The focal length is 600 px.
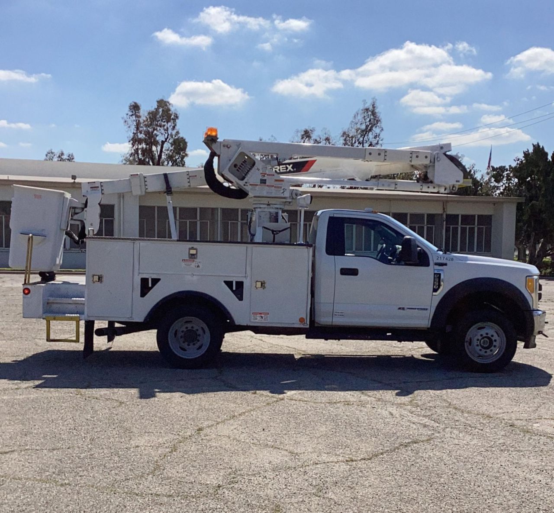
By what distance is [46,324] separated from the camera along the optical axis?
8258 mm

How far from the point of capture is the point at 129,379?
299 inches

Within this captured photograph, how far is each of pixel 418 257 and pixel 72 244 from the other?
83.8 feet

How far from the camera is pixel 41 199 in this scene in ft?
28.0

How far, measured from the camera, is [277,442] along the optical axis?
529 cm

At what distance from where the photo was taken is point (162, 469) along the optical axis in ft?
15.1

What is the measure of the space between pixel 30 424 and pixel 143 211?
27.1m

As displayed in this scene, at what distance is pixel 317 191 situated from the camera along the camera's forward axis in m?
31.9

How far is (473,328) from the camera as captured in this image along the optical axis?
27.3 ft

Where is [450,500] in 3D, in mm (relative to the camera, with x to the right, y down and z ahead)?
(1203, 1694, 4152)

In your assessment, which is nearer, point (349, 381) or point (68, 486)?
point (68, 486)

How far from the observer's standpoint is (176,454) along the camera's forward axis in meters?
4.93

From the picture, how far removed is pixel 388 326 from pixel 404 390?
1.19 metres

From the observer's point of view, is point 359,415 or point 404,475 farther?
point 359,415

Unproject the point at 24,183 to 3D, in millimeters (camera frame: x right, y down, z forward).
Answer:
(-12637, -3660, 29938)

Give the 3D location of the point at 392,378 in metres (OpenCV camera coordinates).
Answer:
(1.53, 1.62, 7.95)

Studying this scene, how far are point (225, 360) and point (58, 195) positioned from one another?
3400 mm

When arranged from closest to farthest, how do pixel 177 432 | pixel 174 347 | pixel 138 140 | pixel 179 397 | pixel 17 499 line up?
1. pixel 17 499
2. pixel 177 432
3. pixel 179 397
4. pixel 174 347
5. pixel 138 140

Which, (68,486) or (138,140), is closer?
(68,486)

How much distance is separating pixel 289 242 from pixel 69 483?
5493 mm

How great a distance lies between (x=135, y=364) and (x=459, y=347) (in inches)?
180

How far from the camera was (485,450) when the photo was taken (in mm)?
5152

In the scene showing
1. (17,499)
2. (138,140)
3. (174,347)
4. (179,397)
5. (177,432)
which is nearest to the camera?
(17,499)
